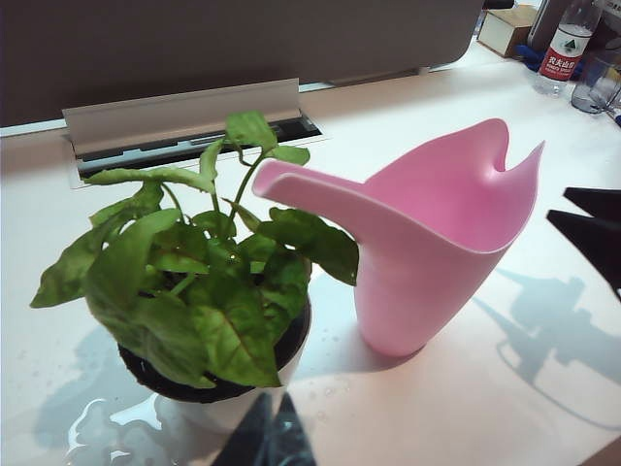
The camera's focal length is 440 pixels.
is there a watering can here
Answer: yes
Is it more than 1.1 metres from the camera to the surface at (578, 290)?
Answer: no
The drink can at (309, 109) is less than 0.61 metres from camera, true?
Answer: not visible
